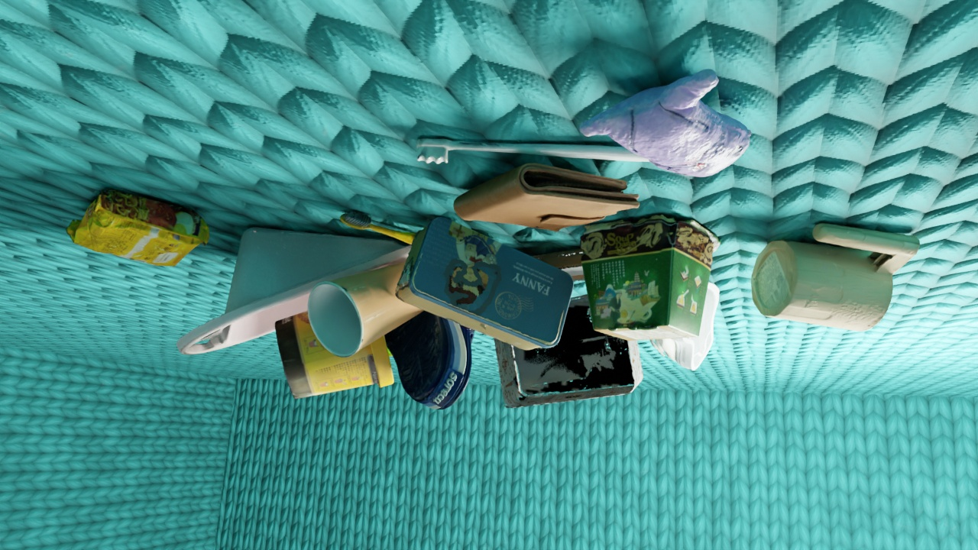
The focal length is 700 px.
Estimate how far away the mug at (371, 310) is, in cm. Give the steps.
Edges: (323, 346), (420, 309)
Physical size ≈ 10.9 cm
Apparent size = √((420 − 323)² + (346 − 309)²) = 104 px
Depth = focal length × physical size ÷ apparent size = 700 × 10.9 ÷ 104 = 73.4 cm
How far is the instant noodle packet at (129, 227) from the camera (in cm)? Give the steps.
Edges: (84, 213), (207, 241)
Physical size ≈ 13.0 cm
Apparent size = √((207 − 84)² + (241 − 213)²) = 126 px
Depth = focal length × physical size ÷ apparent size = 700 × 13.0 ÷ 126 = 72.2 cm
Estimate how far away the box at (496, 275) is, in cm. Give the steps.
Edges: (408, 253), (566, 316)
Physical size ≈ 17.5 cm
Apparent size = √((566 − 408)² + (316 − 253)²) = 170 px
Depth = focal length × physical size ÷ apparent size = 700 × 17.5 ÷ 170 = 72.1 cm
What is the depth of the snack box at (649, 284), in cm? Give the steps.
Edges: (580, 243), (717, 243)
Physical size ≈ 13.6 cm
Apparent size = 717 − 580 = 137 px
Depth = focal length × physical size ÷ apparent size = 700 × 13.6 ÷ 137 = 69.5 cm
